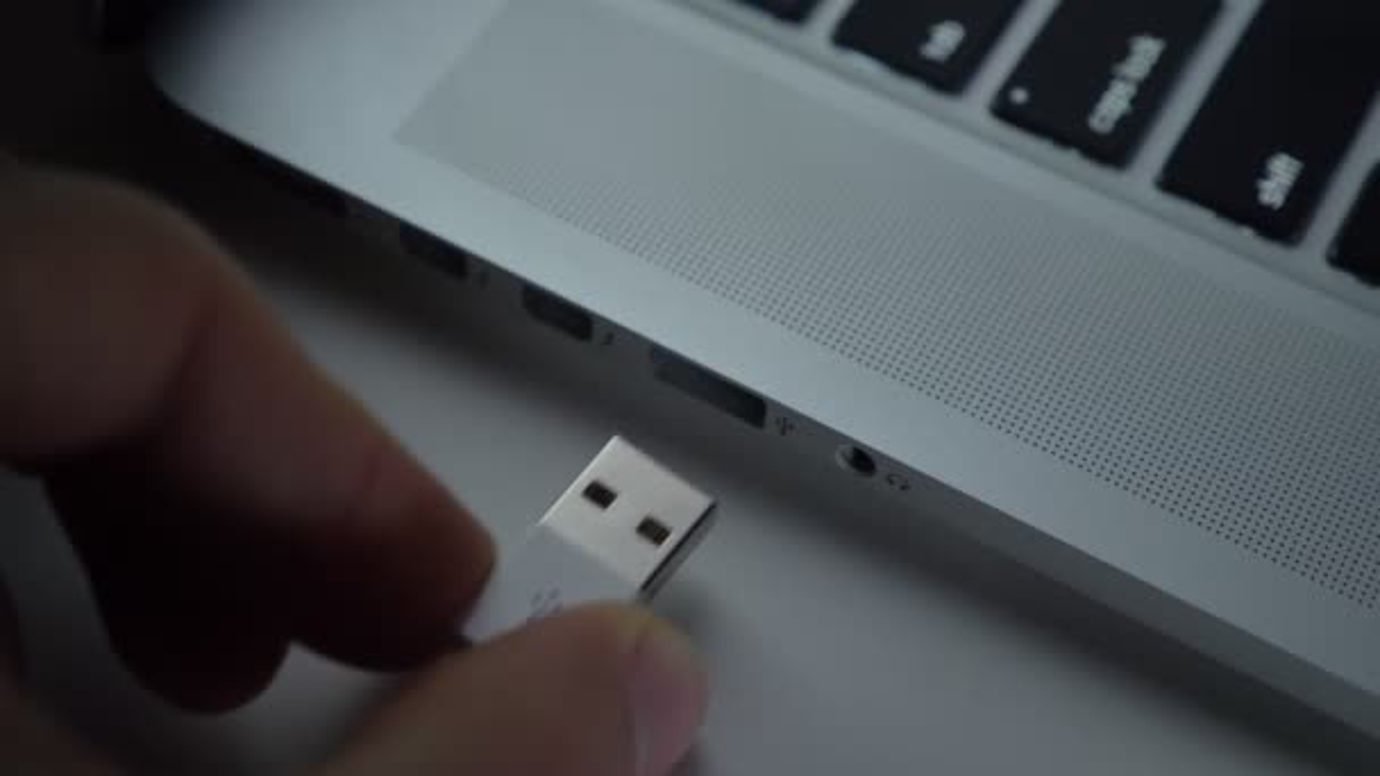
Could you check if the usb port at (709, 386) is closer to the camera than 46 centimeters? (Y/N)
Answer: Y.
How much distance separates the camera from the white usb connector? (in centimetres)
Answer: ~20.8 centimeters.
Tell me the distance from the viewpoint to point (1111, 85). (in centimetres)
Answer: ~23.4 centimeters.
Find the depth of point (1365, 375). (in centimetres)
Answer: ~22.0 centimeters.
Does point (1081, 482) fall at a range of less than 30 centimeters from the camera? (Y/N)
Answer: Y.
